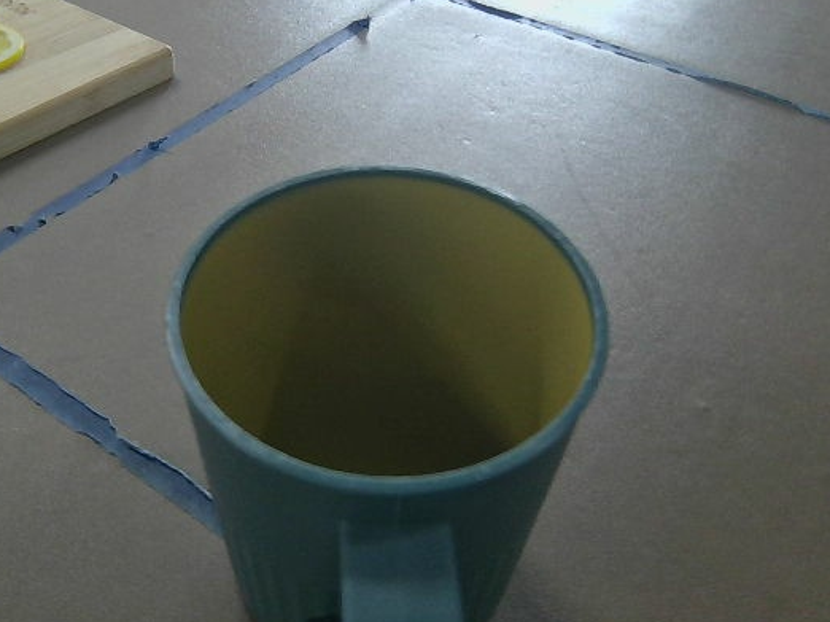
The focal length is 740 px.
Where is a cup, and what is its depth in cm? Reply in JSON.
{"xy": [409, 303], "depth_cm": 17.8}
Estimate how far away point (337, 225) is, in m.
0.168
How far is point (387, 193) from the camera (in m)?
0.164
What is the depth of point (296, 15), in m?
0.468
